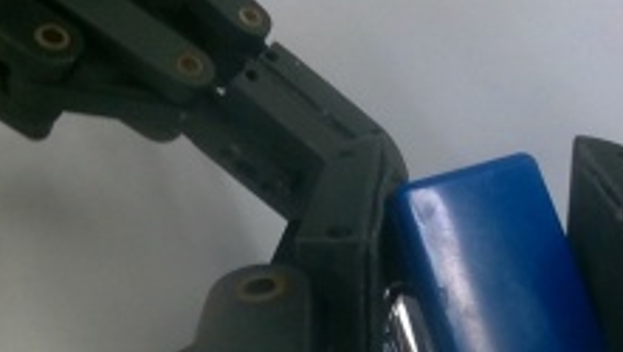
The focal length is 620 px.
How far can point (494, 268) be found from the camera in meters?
0.077

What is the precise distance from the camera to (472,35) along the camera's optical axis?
24.1 centimetres

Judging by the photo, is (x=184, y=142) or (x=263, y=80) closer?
(x=263, y=80)

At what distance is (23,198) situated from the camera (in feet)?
0.688

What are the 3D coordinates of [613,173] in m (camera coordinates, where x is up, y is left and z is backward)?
(0.000, -0.039, -0.075)

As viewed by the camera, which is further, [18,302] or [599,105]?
[599,105]

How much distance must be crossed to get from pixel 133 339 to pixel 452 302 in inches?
4.77

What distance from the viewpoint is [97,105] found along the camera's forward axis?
118 millimetres

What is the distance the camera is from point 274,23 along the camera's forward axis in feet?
0.841

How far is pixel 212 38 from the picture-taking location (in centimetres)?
13.7

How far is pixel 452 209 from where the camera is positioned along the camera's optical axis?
83mm

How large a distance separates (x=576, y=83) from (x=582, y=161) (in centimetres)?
15.7

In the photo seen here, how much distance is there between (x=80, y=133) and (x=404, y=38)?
0.403 feet

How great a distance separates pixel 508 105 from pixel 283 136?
123 mm

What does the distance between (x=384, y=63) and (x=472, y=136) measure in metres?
0.049

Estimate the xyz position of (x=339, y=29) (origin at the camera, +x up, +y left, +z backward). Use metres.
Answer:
(0.060, -0.012, -0.250)

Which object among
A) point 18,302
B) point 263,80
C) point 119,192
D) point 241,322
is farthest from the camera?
point 119,192

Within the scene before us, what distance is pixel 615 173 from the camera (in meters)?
0.075

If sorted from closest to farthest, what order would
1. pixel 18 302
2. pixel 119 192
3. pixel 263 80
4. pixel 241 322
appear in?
1. pixel 241 322
2. pixel 263 80
3. pixel 18 302
4. pixel 119 192

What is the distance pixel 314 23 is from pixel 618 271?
20.3cm

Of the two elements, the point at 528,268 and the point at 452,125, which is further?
the point at 452,125

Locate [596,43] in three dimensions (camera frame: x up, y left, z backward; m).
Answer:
(0.054, -0.116, -0.232)

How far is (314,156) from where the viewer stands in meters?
0.121
